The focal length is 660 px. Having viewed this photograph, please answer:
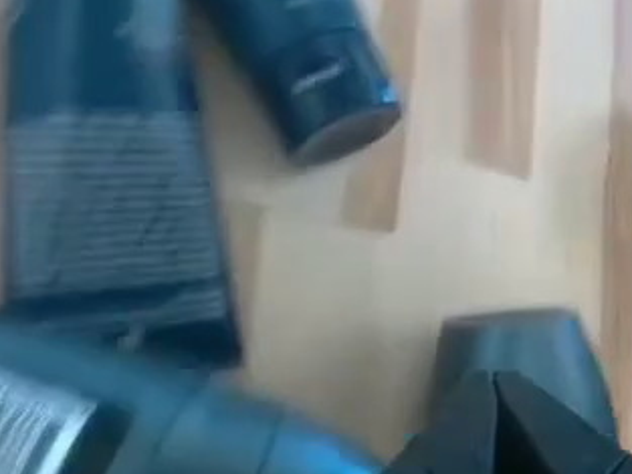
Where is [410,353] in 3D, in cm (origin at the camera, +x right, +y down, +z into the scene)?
(2.4, 3.0, 16.5)

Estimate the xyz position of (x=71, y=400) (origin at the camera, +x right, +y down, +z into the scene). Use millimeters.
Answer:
(-38, 26, 109)

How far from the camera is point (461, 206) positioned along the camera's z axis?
17.8cm

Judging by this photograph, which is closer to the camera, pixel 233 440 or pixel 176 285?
pixel 233 440

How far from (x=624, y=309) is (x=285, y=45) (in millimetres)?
132

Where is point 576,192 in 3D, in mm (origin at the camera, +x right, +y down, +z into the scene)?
(81, -14, 195)

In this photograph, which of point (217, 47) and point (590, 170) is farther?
point (590, 170)

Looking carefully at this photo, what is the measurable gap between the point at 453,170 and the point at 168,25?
0.267ft

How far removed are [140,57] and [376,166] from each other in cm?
6.3

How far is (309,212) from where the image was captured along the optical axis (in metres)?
0.162

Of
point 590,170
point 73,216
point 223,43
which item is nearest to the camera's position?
point 73,216

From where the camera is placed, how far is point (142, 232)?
136 mm

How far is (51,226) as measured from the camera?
0.131 meters

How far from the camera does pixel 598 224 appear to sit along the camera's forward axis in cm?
19.7

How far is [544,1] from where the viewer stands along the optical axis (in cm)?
20.4

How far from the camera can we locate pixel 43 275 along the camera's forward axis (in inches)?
5.14

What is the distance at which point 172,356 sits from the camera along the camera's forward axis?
0.143m

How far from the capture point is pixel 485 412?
83mm

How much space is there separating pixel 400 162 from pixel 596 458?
0.116 meters

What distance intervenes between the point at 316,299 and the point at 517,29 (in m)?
0.107

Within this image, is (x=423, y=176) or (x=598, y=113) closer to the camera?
(x=423, y=176)

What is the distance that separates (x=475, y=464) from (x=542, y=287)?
12.7 centimetres

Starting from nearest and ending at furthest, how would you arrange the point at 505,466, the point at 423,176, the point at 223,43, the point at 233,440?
the point at 505,466 → the point at 233,440 → the point at 223,43 → the point at 423,176
